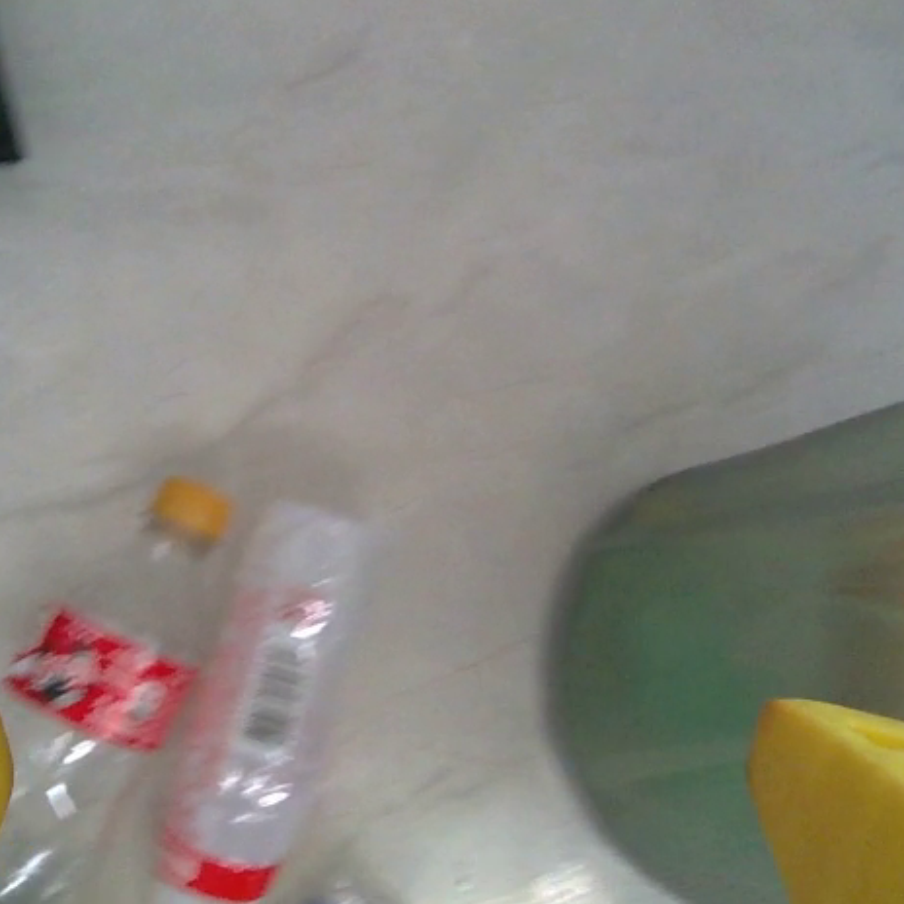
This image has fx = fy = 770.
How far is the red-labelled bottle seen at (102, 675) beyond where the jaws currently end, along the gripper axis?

~12.9cm

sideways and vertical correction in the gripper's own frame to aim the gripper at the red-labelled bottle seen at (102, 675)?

9.1cm left, then 10.6cm down

